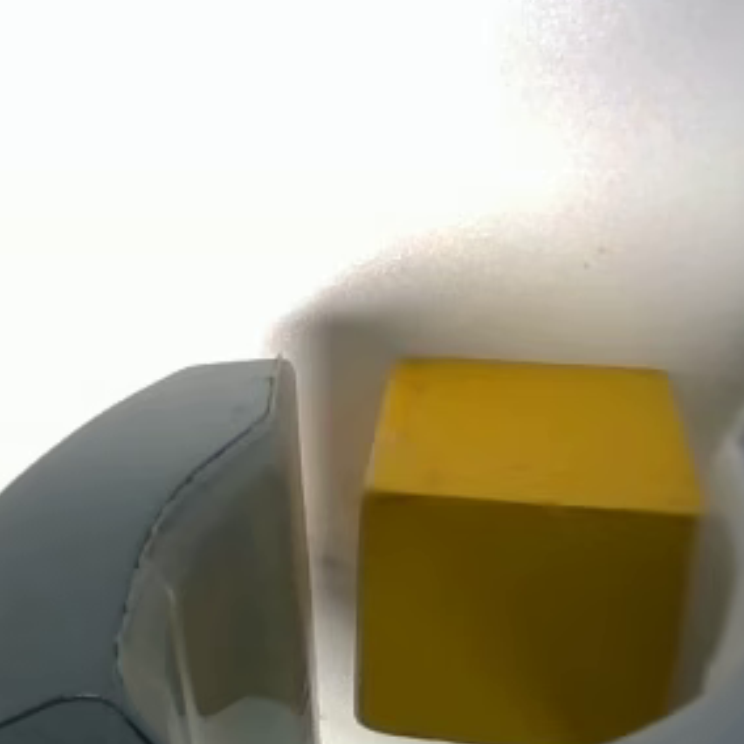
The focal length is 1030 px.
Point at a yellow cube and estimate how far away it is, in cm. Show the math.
Position in the image: (533, 491)
Edges: (363, 548), (687, 566)
Apparent size = √((687 − 363)² + (566 − 548)²) = 324 px
Real size ≈ 3.7 cm
Depth = focal length × real size / apparent size = 1030 × 3.7 / 324 = 11.8 cm
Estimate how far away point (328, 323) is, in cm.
15.7
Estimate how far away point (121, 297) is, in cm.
16.2
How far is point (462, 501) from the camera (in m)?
0.12
